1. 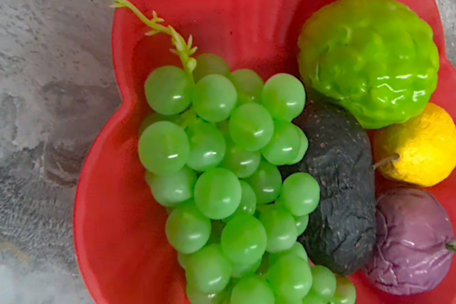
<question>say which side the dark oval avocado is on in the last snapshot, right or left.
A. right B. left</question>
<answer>A</answer>
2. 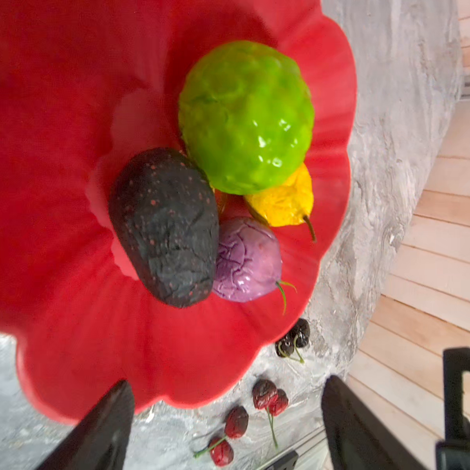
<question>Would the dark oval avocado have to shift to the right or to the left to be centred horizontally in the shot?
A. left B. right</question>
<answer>B</answer>
